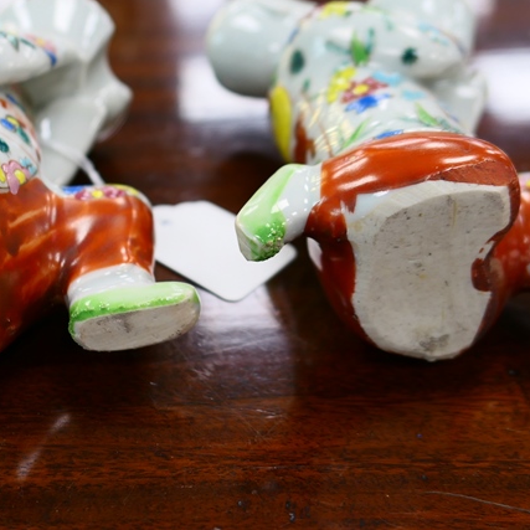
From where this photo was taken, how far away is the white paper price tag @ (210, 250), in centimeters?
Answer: 41.7 cm
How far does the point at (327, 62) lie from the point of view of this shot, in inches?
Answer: 16.0 in
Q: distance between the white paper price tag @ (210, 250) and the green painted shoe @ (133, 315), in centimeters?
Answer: 9.0 cm
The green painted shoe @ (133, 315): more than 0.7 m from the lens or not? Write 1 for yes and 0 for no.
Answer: 0
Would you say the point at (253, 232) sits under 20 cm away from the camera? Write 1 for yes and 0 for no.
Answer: 0
